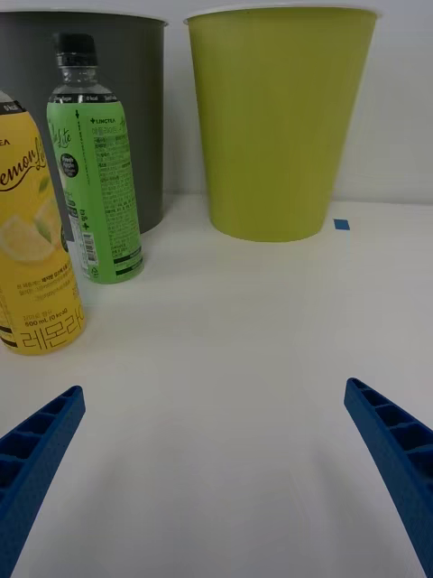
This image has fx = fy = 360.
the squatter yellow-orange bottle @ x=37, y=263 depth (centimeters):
23.3
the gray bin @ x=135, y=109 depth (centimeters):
37.8
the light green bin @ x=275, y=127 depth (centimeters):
36.0
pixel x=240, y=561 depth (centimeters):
15.5
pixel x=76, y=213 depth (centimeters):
31.5
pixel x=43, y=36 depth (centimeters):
31.3
